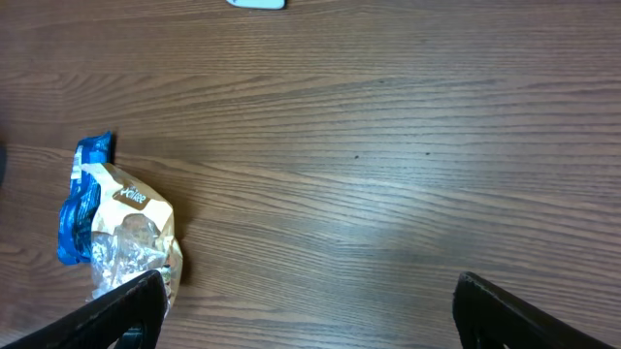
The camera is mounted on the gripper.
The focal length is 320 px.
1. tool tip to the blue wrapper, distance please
Approximately 44.9 centimeters.
